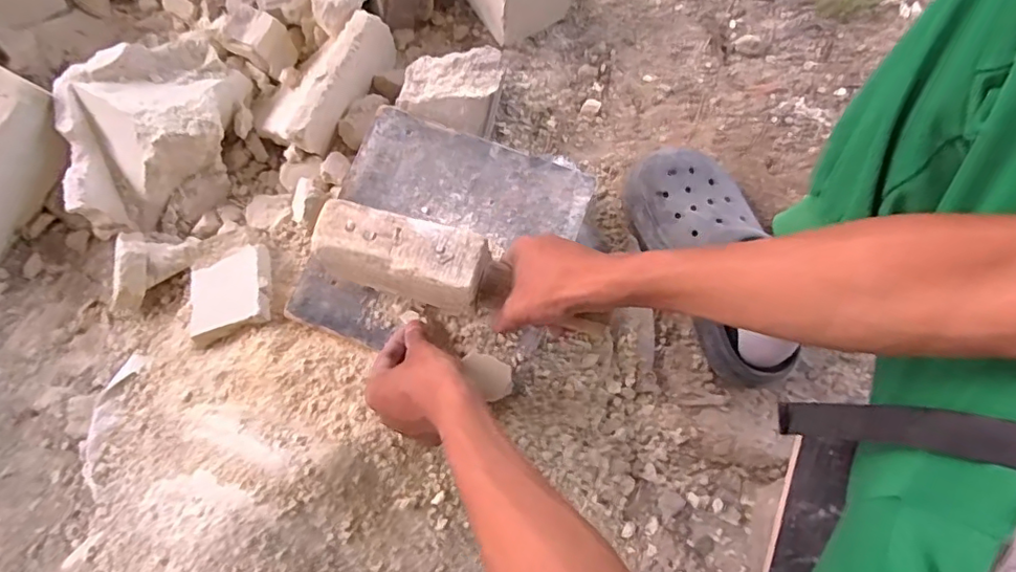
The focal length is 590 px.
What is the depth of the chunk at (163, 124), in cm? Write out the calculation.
Opposite edges: (142, 44), (142, 231)
Physical size ≈ 20.6 cm
Size in the image = 231 - 44 = 187 px
Depth = focal length · physical size / size in the image = 590 · 20.6 / 187 = 65.0 cm
